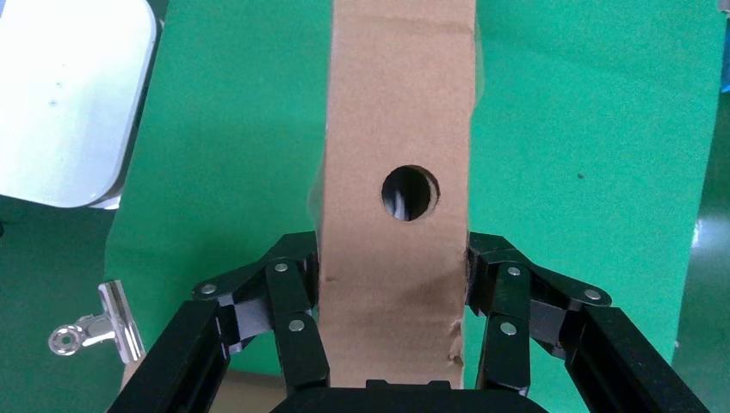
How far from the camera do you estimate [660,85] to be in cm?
39.9

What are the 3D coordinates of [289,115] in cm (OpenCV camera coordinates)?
(-7.5, -9.2, 36.4)

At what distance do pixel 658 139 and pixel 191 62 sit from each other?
487 mm

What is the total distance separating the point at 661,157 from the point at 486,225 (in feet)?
0.677

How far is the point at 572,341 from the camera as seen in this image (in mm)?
108

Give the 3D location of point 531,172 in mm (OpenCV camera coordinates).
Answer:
(170, -40, 388)

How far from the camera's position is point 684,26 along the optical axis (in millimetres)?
403

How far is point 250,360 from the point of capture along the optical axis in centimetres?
35.8

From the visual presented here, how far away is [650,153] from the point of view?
396mm

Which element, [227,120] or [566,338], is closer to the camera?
[566,338]

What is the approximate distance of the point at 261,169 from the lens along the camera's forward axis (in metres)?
0.361

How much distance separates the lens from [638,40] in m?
0.398

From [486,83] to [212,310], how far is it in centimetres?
36.8

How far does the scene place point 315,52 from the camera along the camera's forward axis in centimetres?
36.7

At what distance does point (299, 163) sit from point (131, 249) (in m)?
0.178

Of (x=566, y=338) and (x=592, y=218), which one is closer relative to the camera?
(x=566, y=338)

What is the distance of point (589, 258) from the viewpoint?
389 millimetres

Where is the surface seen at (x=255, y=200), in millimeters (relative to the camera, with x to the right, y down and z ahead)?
(-108, -9, 360)

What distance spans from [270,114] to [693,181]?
1.481 feet

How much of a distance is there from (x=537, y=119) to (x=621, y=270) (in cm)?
18.2

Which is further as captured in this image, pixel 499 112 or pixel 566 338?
pixel 499 112
